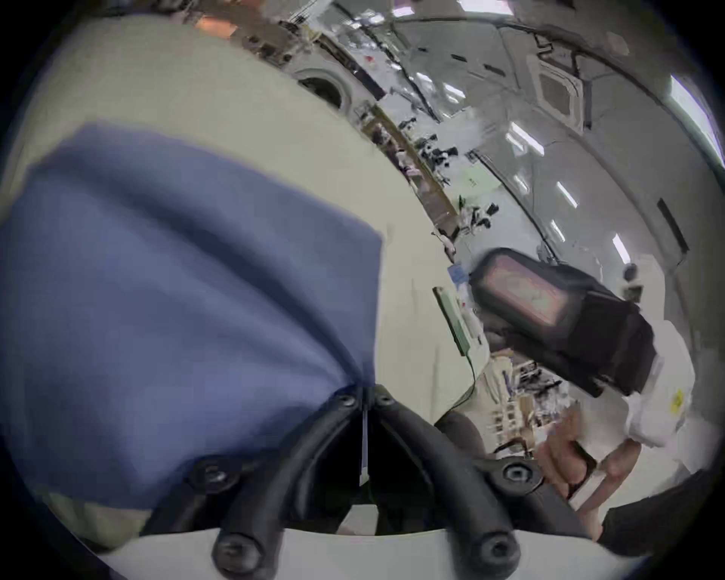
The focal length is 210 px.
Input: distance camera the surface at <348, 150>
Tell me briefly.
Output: About 18.0 in.
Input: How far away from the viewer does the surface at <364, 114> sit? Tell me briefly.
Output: About 42.9 in.
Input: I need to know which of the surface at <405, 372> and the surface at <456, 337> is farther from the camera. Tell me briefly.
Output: The surface at <456, 337> lies farther out.
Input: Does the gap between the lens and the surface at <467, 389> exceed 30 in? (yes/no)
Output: No.
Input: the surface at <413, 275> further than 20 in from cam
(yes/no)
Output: No.
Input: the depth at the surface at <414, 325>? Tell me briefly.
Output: Approximately 11.7 in.
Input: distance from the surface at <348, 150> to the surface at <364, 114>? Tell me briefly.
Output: ~39.9 in
